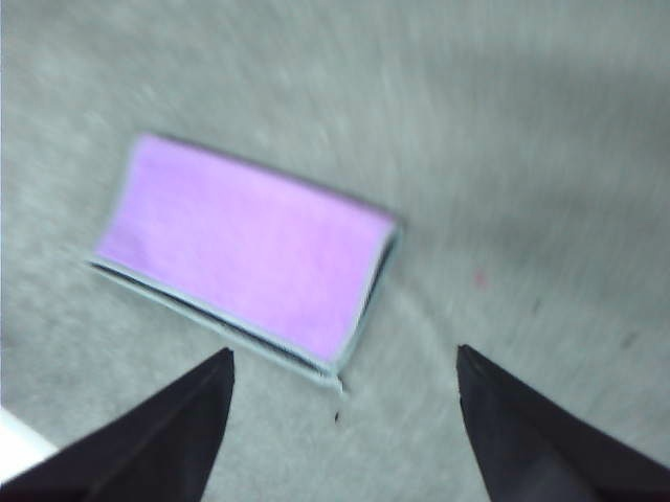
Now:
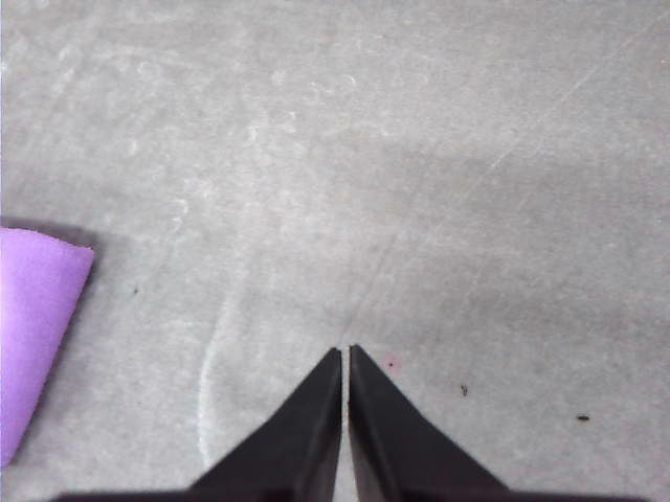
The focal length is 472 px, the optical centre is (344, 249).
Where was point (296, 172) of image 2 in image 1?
[420, 114]
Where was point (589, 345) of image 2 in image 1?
[647, 291]
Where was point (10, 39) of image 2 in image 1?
out of view
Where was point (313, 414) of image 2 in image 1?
on the gripper
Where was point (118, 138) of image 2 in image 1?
[270, 66]
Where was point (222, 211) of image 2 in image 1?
[353, 141]
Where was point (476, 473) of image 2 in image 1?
on the gripper
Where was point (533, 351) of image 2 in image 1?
[598, 290]
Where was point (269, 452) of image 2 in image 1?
on the gripper
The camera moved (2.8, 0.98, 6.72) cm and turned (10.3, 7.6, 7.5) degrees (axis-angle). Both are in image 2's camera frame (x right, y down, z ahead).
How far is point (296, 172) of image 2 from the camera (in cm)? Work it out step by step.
Match in image 1: (420, 114)
Lens distortion: small
With the camera's turn undone = (420, 114) rotated by (-10.3, -7.6, -7.5) degrees = (343, 199)
Parallax in x = 343 − 296 = 47 px
Pixels from centre = 343 − 344 = -1 px
Depth = (focal length × move right − pixels from centre × move ahead) ÷ parallax = (472 × 2.8 − (-1) × 6.72) ÷ 47 = (1321.6 − (-6.72)) ÷ 47 = 1328.32 ÷ 47 = 28.3 cm
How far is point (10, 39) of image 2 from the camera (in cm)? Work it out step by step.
Match in image 1: out of view, so can't triangulate
Estimated depth ≈ 38.3 cm
